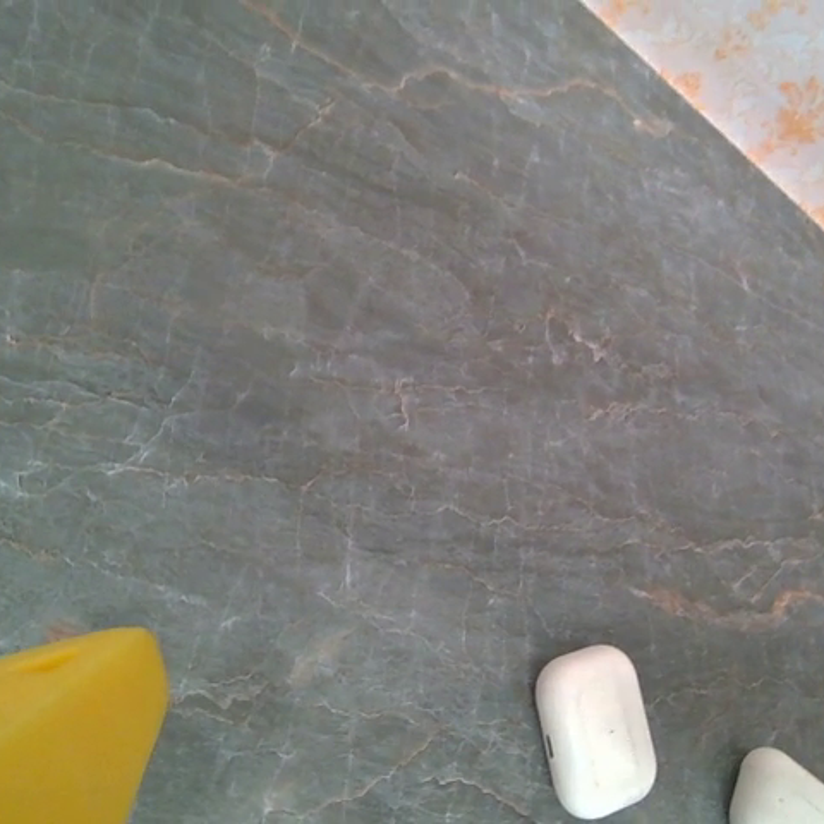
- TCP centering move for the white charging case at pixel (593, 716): right by 3.6 centimeters and down by 14.4 centimeters
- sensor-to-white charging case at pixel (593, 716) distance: 25.7 centimeters
